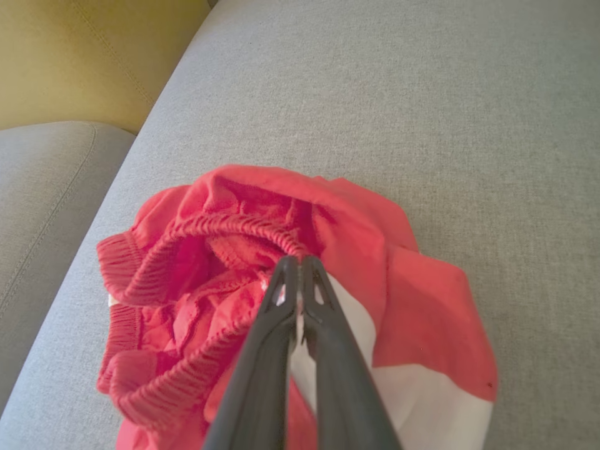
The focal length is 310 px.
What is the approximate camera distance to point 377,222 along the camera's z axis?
14.2 centimetres

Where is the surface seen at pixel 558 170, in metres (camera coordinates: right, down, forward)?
(0.159, -0.034, 0.185)

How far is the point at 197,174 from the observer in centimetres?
25.3

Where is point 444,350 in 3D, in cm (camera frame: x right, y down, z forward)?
(5.2, 4.5, 10.8)

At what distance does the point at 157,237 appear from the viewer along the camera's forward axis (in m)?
0.141

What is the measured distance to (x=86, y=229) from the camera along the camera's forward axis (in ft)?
1.302

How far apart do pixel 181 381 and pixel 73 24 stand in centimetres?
50.0

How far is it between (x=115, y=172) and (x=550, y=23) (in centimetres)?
52.7

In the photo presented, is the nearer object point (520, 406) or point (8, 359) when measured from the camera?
point (520, 406)

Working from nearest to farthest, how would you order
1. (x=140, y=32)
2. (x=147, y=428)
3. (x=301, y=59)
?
(x=147, y=428)
(x=301, y=59)
(x=140, y=32)

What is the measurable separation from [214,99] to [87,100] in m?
0.311

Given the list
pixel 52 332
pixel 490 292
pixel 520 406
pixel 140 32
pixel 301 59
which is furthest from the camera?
pixel 140 32

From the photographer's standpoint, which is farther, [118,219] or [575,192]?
[118,219]

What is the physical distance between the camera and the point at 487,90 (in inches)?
8.89

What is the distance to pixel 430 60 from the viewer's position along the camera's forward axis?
253mm

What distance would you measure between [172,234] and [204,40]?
0.382 m

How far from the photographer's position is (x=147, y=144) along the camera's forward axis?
31.5 cm

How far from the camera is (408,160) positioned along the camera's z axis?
0.680 ft

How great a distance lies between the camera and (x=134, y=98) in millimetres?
484

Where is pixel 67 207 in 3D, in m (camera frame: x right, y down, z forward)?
(-0.304, -0.023, 0.392)

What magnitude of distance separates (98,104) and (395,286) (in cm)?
55.5

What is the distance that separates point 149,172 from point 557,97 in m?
0.332

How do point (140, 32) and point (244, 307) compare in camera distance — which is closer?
point (244, 307)
